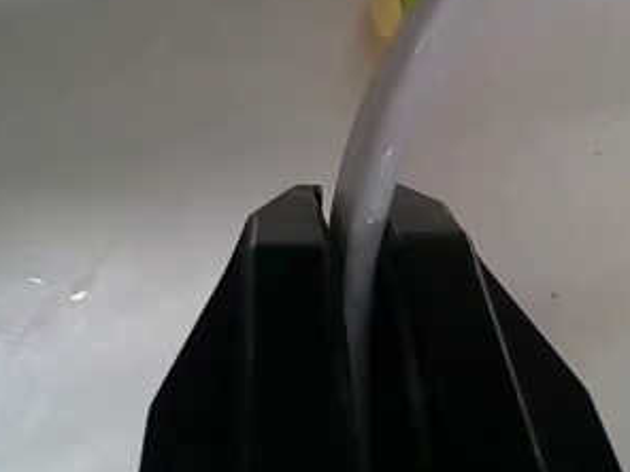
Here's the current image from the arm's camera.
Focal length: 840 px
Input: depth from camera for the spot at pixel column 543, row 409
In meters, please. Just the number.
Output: 0.067
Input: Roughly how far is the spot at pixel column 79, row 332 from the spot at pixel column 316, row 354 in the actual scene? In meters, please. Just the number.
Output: 0.201
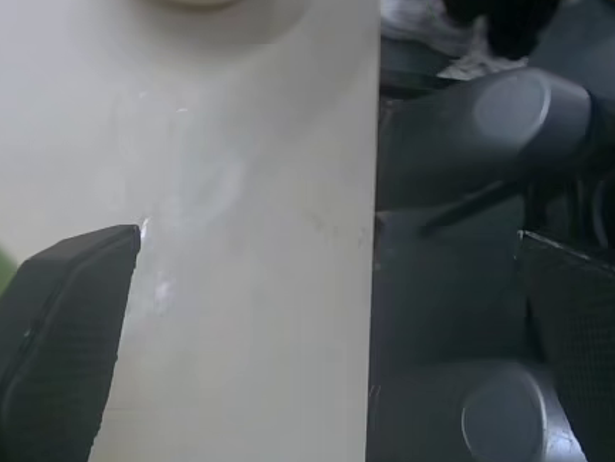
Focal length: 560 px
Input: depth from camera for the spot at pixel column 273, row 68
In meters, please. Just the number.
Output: 0.340
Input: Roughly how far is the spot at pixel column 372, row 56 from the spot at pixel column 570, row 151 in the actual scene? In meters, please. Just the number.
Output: 0.188
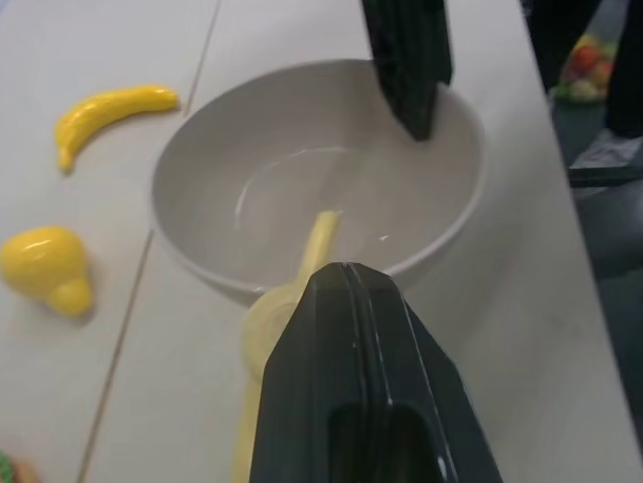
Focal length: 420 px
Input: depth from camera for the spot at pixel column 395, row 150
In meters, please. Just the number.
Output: 0.203
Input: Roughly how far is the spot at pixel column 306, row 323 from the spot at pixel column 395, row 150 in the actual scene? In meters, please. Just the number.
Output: 0.152
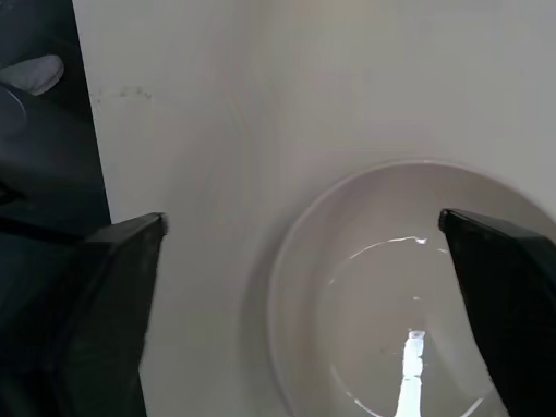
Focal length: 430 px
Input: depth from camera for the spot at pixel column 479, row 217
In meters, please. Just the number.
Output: 0.096
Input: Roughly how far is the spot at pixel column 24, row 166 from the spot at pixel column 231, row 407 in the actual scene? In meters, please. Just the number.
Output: 0.298
